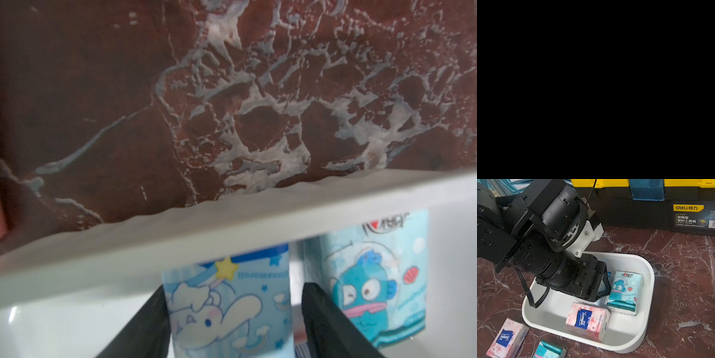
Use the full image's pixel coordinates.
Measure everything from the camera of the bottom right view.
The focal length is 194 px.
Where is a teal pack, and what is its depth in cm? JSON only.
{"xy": [623, 291], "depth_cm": 36.7}
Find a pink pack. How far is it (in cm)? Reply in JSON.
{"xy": [587, 321], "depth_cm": 35.6}
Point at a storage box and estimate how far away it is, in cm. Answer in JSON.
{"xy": [624, 346], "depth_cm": 27.8}
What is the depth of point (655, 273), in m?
0.405
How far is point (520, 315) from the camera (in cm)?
45.7
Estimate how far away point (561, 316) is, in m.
0.415
